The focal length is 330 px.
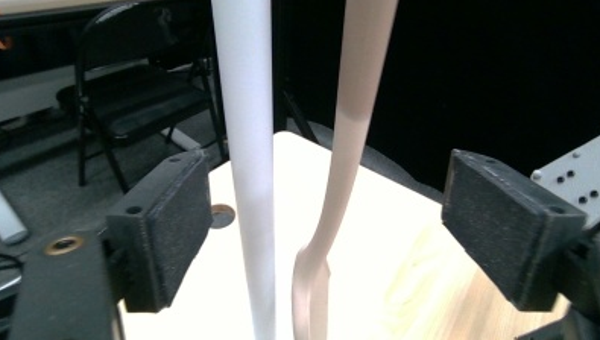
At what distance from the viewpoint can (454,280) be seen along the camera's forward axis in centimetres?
41.9

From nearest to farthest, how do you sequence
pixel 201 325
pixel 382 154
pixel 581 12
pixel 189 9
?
pixel 201 325, pixel 581 12, pixel 189 9, pixel 382 154

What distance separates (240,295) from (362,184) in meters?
0.277

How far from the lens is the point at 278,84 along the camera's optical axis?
58.97 inches

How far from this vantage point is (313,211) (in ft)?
1.642

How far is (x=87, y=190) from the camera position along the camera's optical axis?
1392 millimetres

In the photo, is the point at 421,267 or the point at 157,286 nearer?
the point at 157,286

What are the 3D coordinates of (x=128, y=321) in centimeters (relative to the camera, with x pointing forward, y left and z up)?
(35.6, 18.4, -16.3)

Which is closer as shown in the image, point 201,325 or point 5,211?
point 201,325

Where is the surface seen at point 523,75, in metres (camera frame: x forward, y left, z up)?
(0.989, -0.686, 0.291)

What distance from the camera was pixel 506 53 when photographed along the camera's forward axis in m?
0.989

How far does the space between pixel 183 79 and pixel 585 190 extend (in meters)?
1.295

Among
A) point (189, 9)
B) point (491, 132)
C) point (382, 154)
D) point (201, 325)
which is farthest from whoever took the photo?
point (382, 154)

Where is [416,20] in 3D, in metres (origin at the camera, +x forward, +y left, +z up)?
(1.123, -0.405, 0.516)

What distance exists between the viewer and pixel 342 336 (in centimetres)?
34.7

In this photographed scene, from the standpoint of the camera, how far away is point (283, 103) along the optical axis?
157.5cm

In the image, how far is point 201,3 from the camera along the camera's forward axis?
1.049m

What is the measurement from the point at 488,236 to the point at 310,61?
153.1 cm

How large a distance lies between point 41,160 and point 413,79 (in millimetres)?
1661

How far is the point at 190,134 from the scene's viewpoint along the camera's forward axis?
1762 mm

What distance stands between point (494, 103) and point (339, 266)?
37.72 inches

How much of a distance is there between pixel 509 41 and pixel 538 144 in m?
0.350

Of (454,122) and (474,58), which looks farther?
(454,122)
